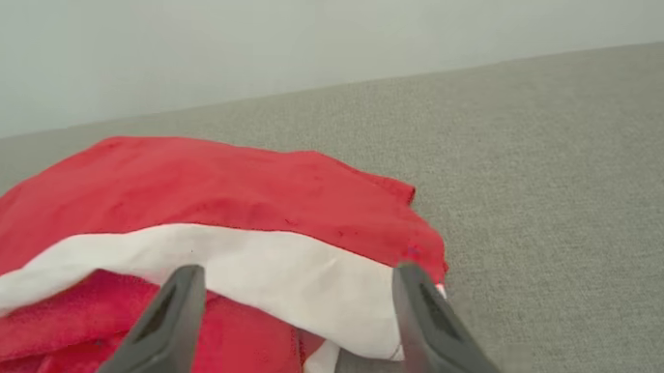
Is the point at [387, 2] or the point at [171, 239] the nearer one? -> The point at [171, 239]
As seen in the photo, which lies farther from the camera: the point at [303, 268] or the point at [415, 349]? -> The point at [303, 268]
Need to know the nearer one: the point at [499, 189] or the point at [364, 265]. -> The point at [364, 265]
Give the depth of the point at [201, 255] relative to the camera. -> 7.0 in
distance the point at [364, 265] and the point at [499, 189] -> 4.9 in
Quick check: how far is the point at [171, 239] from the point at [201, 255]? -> 0.5 in
